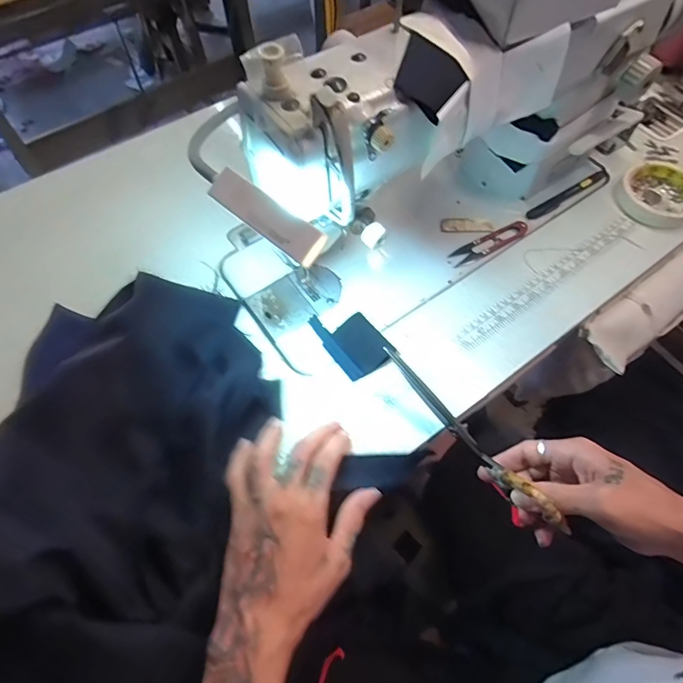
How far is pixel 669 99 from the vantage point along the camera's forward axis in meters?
0.637

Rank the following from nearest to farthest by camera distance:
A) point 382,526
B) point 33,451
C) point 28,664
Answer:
point 28,664
point 33,451
point 382,526

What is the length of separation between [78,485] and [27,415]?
7.4 cm

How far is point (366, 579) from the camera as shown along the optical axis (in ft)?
3.285

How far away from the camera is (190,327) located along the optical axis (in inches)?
17.53

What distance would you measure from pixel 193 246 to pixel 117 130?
132.9cm

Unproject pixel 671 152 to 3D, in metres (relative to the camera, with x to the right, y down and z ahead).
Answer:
(0.440, -0.251, 0.596)

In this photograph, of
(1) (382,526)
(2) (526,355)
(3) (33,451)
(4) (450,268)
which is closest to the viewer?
(3) (33,451)

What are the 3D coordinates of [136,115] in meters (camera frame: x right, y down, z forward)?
(-0.697, -0.770, 1.569)

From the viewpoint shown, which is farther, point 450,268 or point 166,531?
point 450,268

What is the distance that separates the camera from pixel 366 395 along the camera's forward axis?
0.441 m

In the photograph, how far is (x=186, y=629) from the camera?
32.8cm

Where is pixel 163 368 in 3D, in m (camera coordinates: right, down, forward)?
(-0.168, 0.025, 0.434)

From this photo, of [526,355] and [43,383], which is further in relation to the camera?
[526,355]

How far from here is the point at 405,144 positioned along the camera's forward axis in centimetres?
34.5

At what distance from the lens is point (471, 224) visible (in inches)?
20.87

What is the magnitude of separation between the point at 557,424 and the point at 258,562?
517 millimetres

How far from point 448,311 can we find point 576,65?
0.810 ft

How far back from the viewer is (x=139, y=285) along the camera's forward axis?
18.46 inches

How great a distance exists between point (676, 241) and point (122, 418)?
2.073 feet

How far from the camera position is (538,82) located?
1.243 ft

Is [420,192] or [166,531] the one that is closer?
[166,531]

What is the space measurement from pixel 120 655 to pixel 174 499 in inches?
4.22
